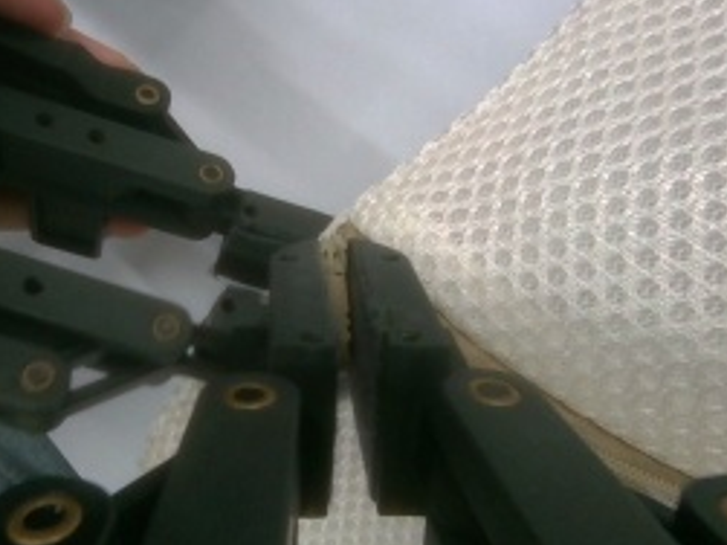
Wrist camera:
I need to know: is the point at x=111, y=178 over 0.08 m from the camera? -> Yes.
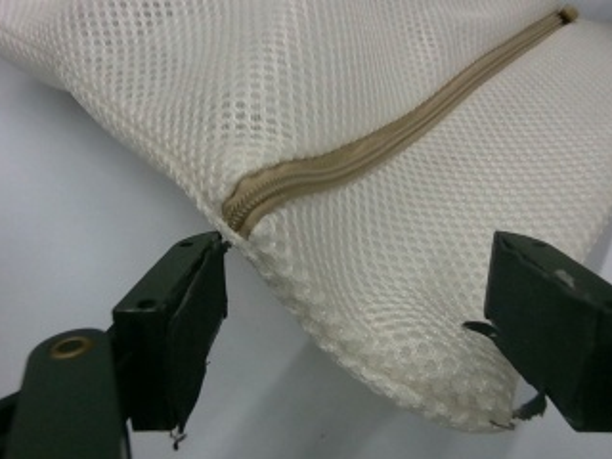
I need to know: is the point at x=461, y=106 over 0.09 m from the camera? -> Yes.
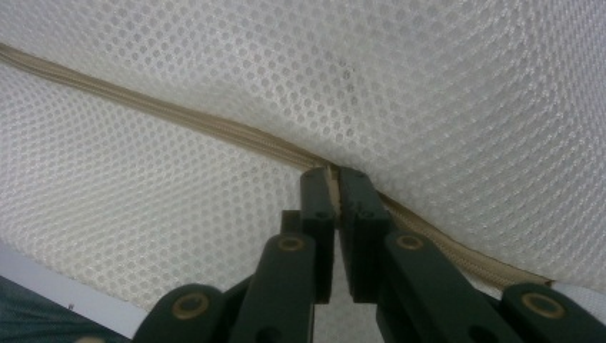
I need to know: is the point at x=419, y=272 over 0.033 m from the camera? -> Yes.
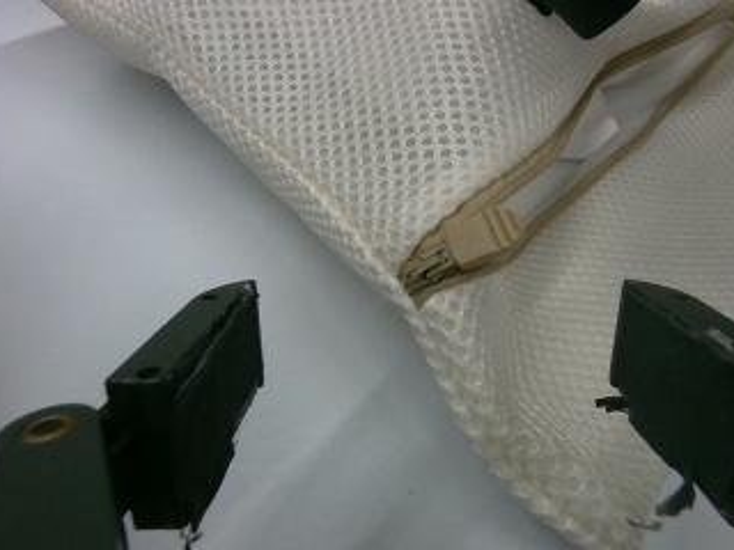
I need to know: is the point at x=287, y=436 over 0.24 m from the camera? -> No.
